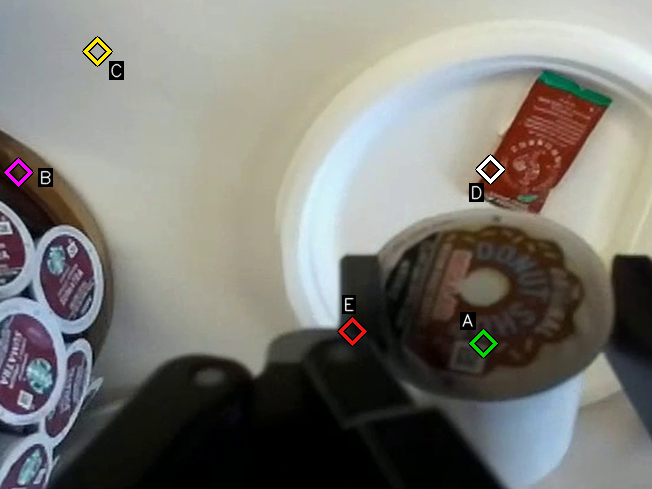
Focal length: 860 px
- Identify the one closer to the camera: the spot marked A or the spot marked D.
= spot marked A
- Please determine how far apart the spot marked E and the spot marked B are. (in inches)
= 11.8
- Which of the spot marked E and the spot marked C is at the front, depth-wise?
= spot marked E
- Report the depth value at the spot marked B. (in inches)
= 15.5
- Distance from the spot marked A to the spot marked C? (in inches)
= 11.7
